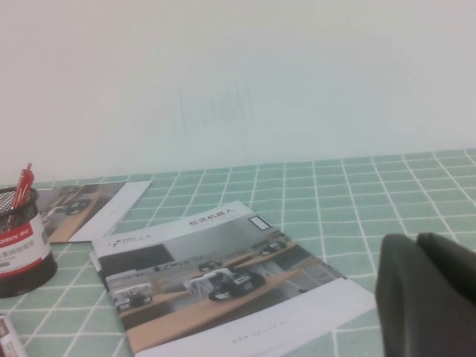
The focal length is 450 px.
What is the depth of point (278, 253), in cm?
51.5
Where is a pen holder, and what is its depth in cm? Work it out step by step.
Position in the image: (18, 249)
Endpoints: (28, 193), (28, 291)
Apparent span = 291 - 193 = 98 px
Physical span ≈ 11.2 cm
Depth = focal length × physical span / apparent span = 450 × 11.2 / 98 = 51.4 cm
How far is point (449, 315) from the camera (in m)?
0.072
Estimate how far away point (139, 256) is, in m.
0.546
